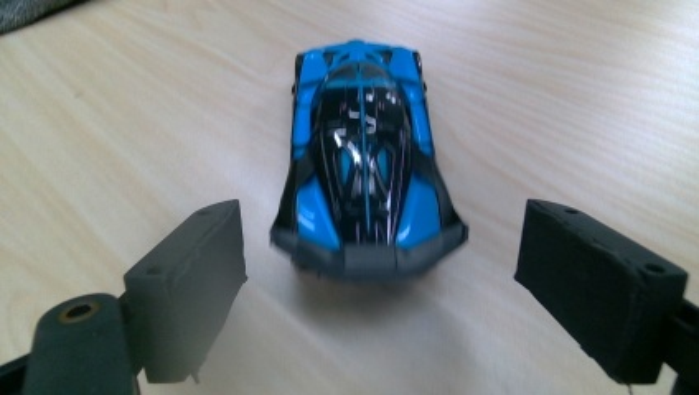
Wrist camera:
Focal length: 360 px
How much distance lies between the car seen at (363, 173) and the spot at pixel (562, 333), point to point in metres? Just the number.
0.097
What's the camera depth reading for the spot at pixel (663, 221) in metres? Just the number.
0.158
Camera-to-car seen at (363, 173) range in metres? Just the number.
0.141
